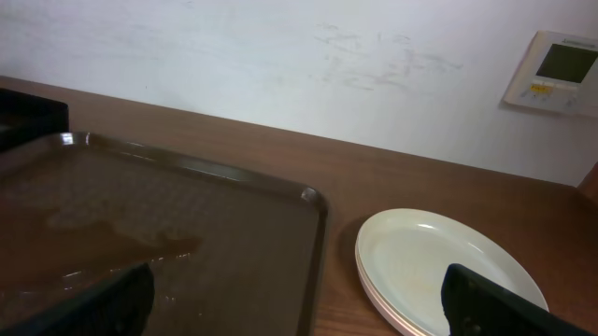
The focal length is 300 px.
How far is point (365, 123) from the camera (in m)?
0.607
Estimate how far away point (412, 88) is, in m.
0.564
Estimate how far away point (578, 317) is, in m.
0.320
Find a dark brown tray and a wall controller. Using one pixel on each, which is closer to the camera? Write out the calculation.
Dark brown tray: at (113, 203), depth ≈ 34.8 cm
Wall controller: at (553, 85), depth ≈ 53.3 cm
Compare the depths: 34.8 < 53.3
Closer to the camera: dark brown tray
